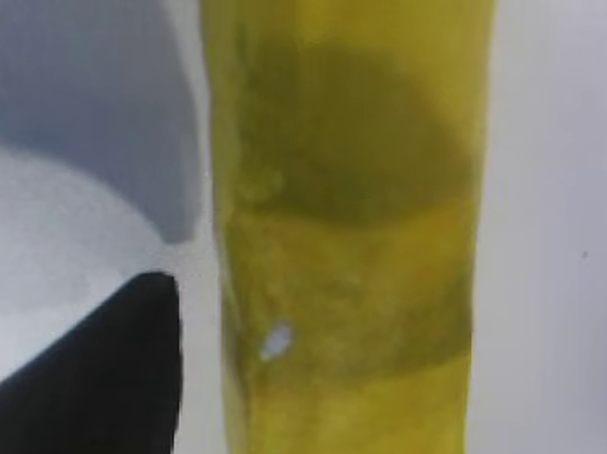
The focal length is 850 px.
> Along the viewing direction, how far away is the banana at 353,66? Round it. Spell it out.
Nine centimetres
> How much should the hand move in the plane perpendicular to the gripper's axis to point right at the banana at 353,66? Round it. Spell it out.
Left one centimetre; up four centimetres
